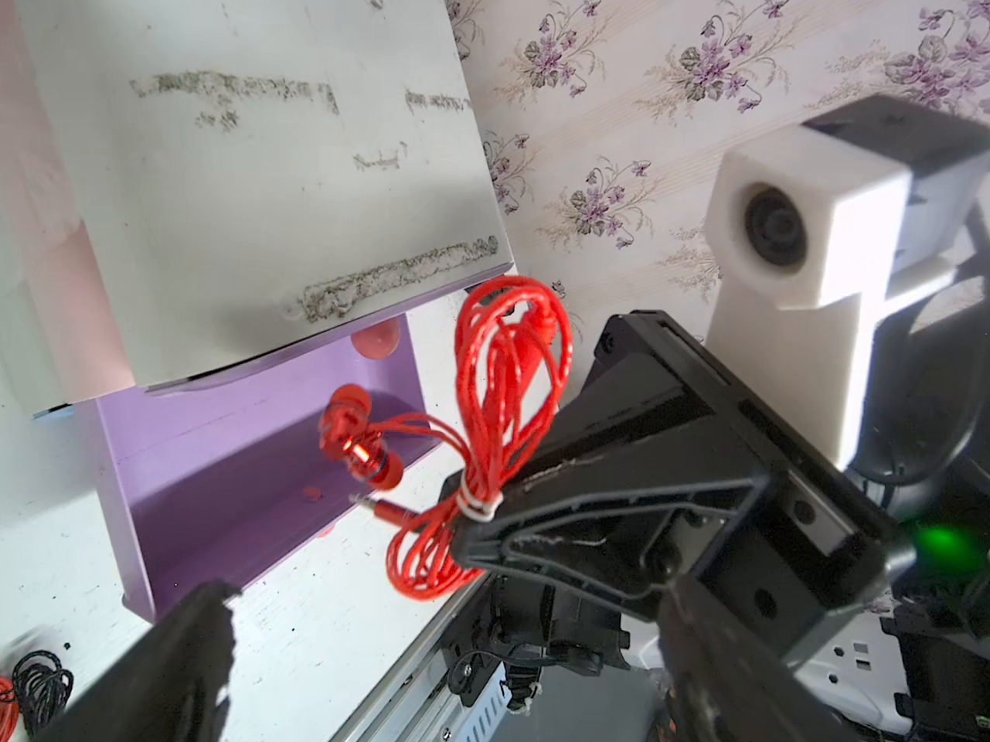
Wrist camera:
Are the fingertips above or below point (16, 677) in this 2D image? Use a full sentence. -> In the 2D image, the fingertips are above point (16, 677).
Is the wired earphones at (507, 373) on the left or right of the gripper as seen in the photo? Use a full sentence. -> To grasp the wired earphones at (507, 373), the jaws have to slide right.
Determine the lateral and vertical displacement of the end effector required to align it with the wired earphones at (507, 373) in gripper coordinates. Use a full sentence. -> The in-plane displacement from the gripper axis to the wired earphones at (507, 373) amounts to 14 millimeters to the right and 20 millimeters up.
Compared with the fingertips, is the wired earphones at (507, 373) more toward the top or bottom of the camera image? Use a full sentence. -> The wired earphones at (507, 373) is closer to the top edge than the fingertips.
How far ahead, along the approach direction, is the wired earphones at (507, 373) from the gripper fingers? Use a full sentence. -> Moving straight along its axis, the tool tip reaches the level of the wired earphones at (507, 373) after 39 millimeters.
